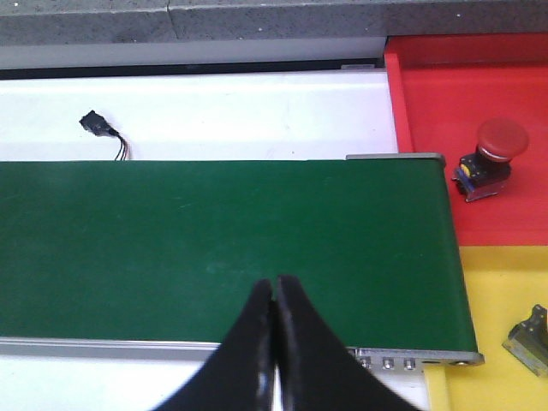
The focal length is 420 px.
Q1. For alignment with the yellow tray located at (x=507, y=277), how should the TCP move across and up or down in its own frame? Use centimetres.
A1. right by 18.9 centimeters, then down by 11.1 centimeters

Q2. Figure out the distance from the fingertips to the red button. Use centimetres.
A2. 28.4 centimeters

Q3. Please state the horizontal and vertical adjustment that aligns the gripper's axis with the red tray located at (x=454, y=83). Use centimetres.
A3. right by 19.5 centimeters, then up by 2.5 centimeters

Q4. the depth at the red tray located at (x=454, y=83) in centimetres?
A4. 45.3 centimeters

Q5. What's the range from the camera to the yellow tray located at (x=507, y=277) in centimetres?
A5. 34.3 centimeters

